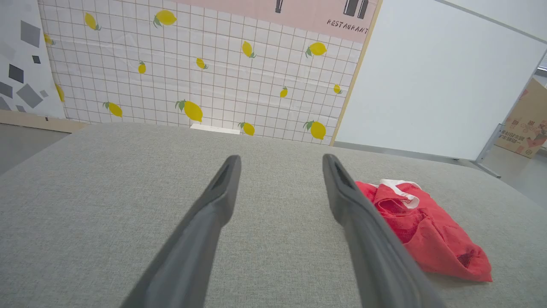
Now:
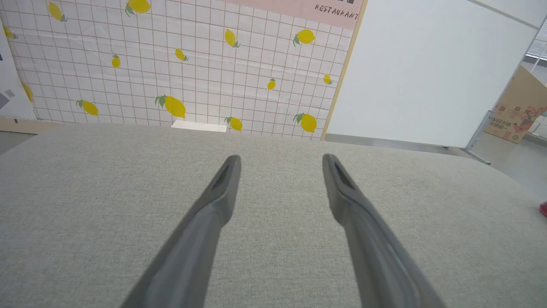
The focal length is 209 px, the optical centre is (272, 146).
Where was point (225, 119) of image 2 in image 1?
[239, 124]
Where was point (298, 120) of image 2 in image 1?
[308, 127]
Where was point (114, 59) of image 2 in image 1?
[141, 66]
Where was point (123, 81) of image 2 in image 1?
[147, 85]
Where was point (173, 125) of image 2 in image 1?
[191, 127]
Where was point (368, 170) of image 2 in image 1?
[371, 172]
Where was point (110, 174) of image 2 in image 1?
[147, 165]
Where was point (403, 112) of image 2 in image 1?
[411, 123]
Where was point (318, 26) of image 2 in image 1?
[329, 40]
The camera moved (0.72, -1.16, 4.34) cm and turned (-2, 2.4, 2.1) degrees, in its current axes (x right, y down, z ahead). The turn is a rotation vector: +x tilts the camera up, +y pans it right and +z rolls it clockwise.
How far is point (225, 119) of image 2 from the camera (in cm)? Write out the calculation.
In image 1: (239, 124)
Lens distortion: small
With the camera's turn undone = (239, 124) rotated by (2, -2.4, -2.1) degrees = (229, 118)
Shift in x = 229 − 225 = 4 px, too small to triangulate
Depth by eye ≈ 92.3 cm
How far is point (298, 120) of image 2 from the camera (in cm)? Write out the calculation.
In image 1: (308, 127)
Lens distortion: small
With the camera's turn undone = (308, 127) rotated by (2, -2.4, -2.1) degrees = (298, 119)
Shift in y = 119 − 120 = -1 px, too small to triangulate
Depth by eye ≈ 96.2 cm
